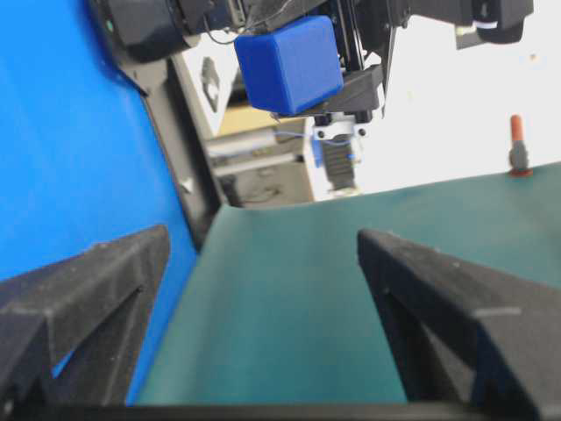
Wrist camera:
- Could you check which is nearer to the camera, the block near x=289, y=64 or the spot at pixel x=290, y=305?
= block near x=289, y=64
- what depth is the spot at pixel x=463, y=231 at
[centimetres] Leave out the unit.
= 77.8
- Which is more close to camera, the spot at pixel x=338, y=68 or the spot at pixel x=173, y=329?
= spot at pixel x=338, y=68
